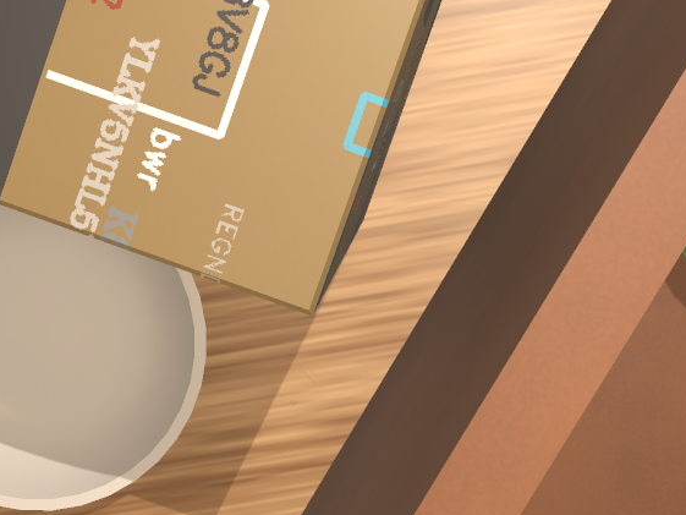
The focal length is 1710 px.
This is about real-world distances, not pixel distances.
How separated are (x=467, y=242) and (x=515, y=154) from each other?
0.03 meters

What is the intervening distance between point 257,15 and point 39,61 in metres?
0.03

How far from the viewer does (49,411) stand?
46.4cm

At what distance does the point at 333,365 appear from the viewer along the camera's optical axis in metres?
0.46

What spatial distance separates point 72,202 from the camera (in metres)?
0.26

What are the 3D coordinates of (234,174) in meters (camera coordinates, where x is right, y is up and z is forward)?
(-0.016, 0.012, 0.257)

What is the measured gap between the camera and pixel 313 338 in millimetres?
463

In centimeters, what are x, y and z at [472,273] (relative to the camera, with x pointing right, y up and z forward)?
(2.9, -0.4, 37.9)

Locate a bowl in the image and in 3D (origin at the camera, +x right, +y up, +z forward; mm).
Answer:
[32, 355], at (-83, -26, 463)

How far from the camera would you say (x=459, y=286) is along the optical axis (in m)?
0.39

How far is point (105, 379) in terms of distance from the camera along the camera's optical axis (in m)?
0.46

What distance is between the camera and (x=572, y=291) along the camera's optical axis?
9.36 inches

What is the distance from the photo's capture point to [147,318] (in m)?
0.46

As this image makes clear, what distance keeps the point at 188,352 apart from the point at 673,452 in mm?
132
